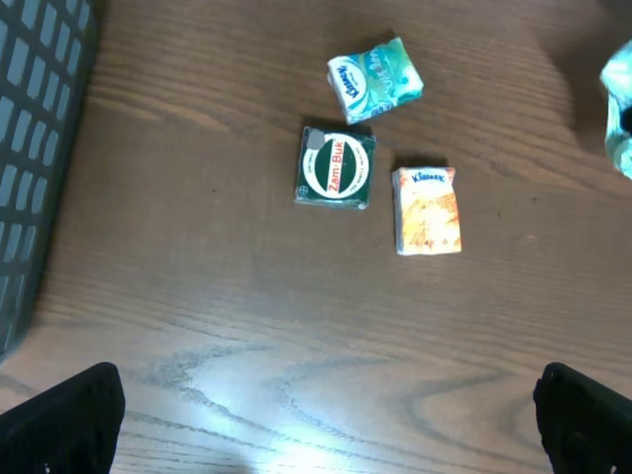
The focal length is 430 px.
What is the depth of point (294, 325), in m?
0.37
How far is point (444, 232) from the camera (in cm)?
35.9
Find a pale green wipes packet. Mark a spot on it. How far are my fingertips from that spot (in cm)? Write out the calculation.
Where the fingertips would meet: pixel (321, 389), depth ≈ 9.5 cm
Pale green wipes packet: pixel (373, 78), depth ≈ 35.7 cm
Ahead = object depth - fingertip depth = 35.7 - 9.5 = 26.2 cm
Right of the fingertips ≈ 4.0 cm
Down from the fingertips ≈ -16.7 cm
Straight-line distance = √(ahead² + right² + down²) = √(26.2² + 4.0² + (-16.7)²) = 31.3 cm
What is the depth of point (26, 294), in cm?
33.0
